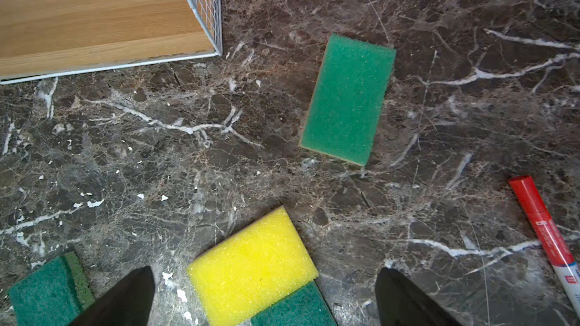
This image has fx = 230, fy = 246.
Operator: If the paler green sponge located at (51, 296) is dragged toward the yellow sponge located at (259, 265), which side of the paler green sponge located at (51, 296) leads, right or left?
A: right B: left
Robot: A: right
Operator: If you rotated the image a full 360 degrees, which side of the yellow sponge located at (259, 265) would the paler green sponge located at (51, 296) be on, right or left?
A: left B: right
Robot: A: left
